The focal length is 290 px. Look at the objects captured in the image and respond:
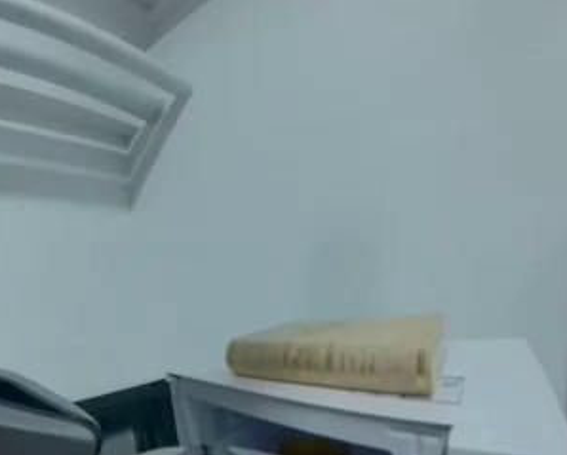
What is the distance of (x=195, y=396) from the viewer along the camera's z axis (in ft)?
1.005

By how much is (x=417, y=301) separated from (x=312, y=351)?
587 mm

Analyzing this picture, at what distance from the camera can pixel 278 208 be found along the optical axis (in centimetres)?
96.0

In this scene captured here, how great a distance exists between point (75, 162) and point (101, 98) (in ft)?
1.078

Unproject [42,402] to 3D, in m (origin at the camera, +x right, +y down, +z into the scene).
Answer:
(-0.131, 0.092, 0.102)

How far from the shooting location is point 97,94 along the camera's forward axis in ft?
3.582

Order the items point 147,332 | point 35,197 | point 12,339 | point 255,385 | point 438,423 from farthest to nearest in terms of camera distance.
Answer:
1. point 147,332
2. point 35,197
3. point 12,339
4. point 255,385
5. point 438,423

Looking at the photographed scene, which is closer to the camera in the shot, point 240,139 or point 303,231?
point 303,231

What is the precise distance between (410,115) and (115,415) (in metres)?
0.969

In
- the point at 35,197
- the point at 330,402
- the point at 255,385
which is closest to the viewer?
the point at 330,402

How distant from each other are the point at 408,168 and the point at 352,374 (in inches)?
27.63

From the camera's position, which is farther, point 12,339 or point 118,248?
point 118,248

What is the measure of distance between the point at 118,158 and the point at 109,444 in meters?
1.466

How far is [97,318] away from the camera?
3.415ft

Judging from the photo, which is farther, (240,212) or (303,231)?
(240,212)

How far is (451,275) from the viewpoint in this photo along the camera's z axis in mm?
714

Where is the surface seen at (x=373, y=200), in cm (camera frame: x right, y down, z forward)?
(25.1, -7.8, 83.2)

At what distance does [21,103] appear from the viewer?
93.1 cm

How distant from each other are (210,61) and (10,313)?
1337 mm

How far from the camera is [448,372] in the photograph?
25.3 centimetres

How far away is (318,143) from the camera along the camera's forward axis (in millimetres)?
933

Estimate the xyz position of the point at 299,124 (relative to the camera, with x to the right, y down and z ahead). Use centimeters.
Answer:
(5.9, -33.7, 97.3)

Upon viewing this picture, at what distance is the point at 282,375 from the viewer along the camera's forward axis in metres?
0.265
